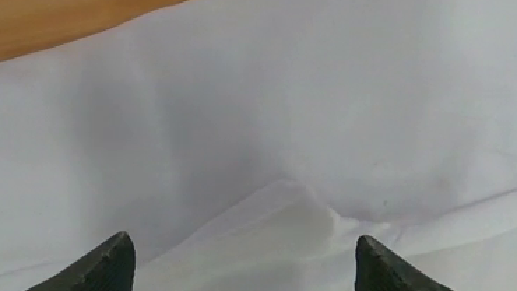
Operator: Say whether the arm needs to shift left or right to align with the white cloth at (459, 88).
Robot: Right.
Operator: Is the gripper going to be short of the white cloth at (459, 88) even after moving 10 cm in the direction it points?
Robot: no
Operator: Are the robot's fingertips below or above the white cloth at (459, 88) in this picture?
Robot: Below.
